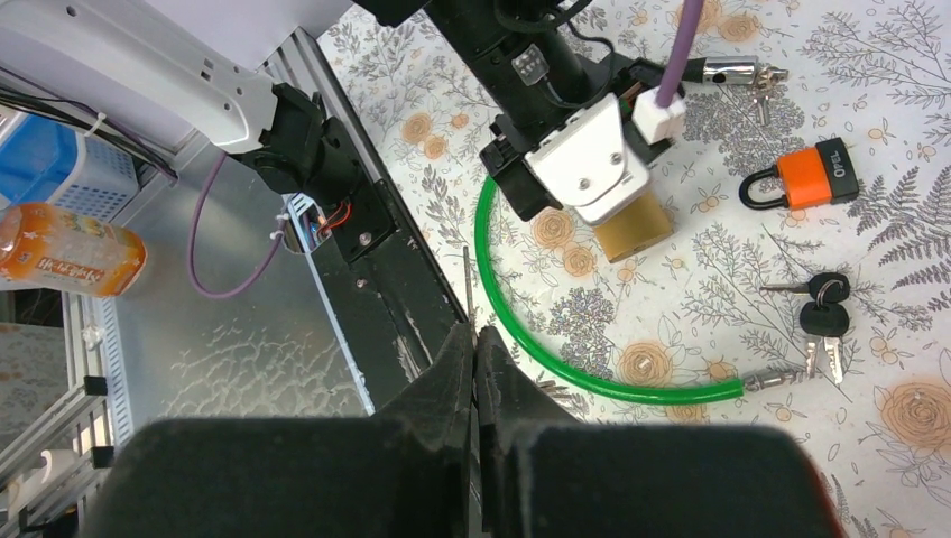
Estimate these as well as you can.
Sweeping the key at [837, 291] away from the orange bottle at [67, 252] means moving it which way in the image, left or right? right
Under the rule 'ignore the orange bottle at [67, 252] unless it is the farther of it and the key at [837, 291] from the lens', is the orange bottle at [67, 252] ignored? no
In a horizontally mirrored copy of this shot, the key at [837, 291] sits on which side of the orange bottle at [67, 252], right or left? left
